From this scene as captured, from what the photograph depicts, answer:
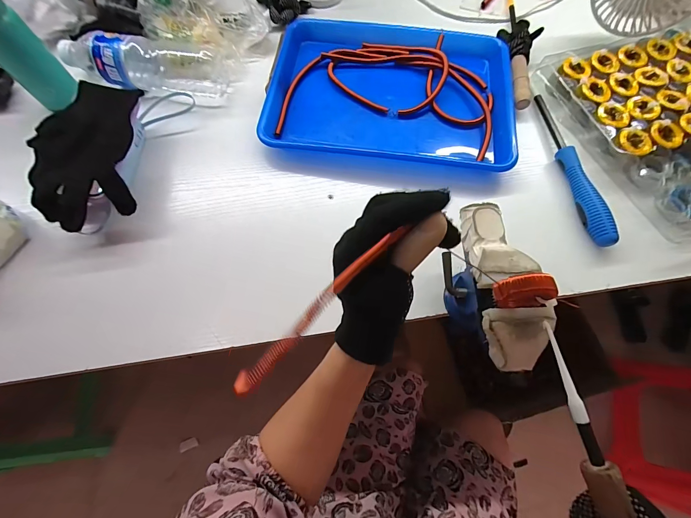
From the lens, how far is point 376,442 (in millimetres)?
493

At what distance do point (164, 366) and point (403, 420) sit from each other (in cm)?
83.9

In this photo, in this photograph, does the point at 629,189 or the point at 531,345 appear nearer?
the point at 531,345

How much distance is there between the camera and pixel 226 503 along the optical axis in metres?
0.230

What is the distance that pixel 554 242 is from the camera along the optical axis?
0.386m

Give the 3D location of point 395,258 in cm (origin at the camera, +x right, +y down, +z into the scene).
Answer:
(3.4, 0.0, 21.8)

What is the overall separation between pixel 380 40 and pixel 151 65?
35.3 centimetres

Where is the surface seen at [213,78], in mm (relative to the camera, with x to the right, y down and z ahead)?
(-187, -256, 449)

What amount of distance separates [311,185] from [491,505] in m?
0.539

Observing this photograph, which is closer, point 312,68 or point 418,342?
point 312,68

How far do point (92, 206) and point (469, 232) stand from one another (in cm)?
43.7

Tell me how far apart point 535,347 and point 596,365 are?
573mm

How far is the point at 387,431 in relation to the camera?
51.2 cm

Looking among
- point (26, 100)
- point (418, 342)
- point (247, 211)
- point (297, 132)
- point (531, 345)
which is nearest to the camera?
point (531, 345)

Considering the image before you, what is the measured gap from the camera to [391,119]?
448 millimetres

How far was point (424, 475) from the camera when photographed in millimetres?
533

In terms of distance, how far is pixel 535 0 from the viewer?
21.86 inches

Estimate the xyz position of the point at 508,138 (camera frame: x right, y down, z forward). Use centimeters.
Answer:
(21.3, -15.7, 41.5)

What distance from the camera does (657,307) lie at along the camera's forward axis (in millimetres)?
1087

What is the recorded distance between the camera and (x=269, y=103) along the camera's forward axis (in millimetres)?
437

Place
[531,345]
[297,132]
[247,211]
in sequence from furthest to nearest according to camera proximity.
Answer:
[297,132]
[247,211]
[531,345]

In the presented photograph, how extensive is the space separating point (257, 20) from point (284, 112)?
0.163 m

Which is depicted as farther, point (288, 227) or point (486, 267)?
point (288, 227)
